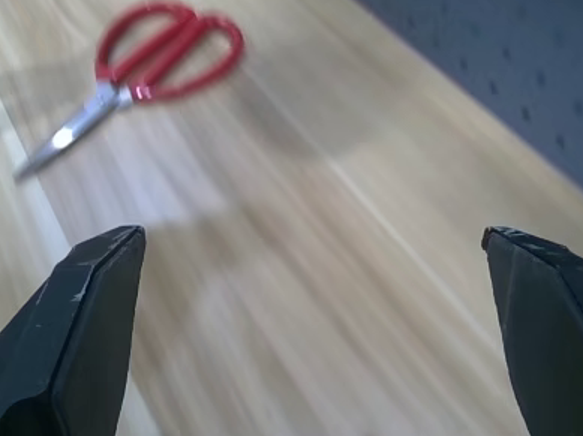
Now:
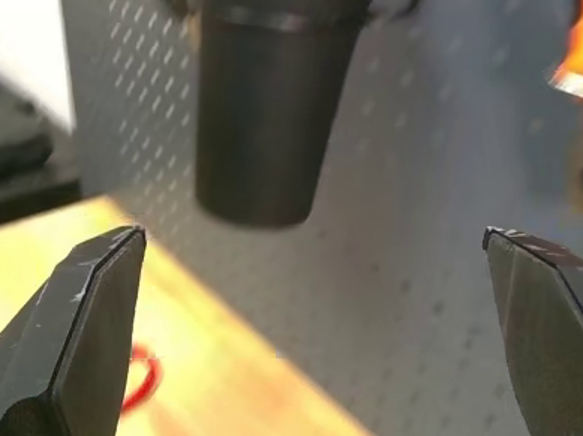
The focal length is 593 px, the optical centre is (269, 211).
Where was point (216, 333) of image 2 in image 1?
[314, 12]
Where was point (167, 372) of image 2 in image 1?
[251, 52]
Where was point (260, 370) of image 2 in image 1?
[367, 55]
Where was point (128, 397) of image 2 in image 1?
[203, 76]
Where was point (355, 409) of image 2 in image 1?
[492, 99]
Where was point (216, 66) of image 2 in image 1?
out of view
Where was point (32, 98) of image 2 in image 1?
out of view
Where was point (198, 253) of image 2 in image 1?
out of view
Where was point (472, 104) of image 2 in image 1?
out of view
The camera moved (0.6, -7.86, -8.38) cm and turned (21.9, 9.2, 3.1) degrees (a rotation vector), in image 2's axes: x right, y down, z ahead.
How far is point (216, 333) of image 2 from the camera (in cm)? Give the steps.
In image 1: (314, 12)
Lens distortion: small
With the camera's turn undone = (314, 12) rotated by (-21.9, -9.2, -3.1) degrees = (213, 246)
Disparity in y = 246 - 333 = -87 px
Pixels from centre = 246 - 211 = 35 px
Depth = (focal length * move down - pixels from centre * move ahead) / disparity = (593 * (-7.86) - 35 * (-8.38)) / (-87) = (-4660.98 - (-293.3)) / (-87) = -4367.68 / (-87) = 50.2 cm
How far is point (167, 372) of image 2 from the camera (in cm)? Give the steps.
In image 1: (251, 52)
Lens distortion: small
With the camera's turn undone = (251, 52) rotated by (-21.9, -9.2, -3.1) degrees = (153, 286)
Disparity in y = 286 - 372 = -86 px
Pixels from centre = 286 - 211 = 75 px
Depth = (focal length * move down - pixels from centre * move ahead) / disparity = (593 * (-7.86) - 75 * (-8.38)) / (-86) = (-4660.98 - (-628.5)) / (-86) = -4032.48 / (-86) = 46.9 cm
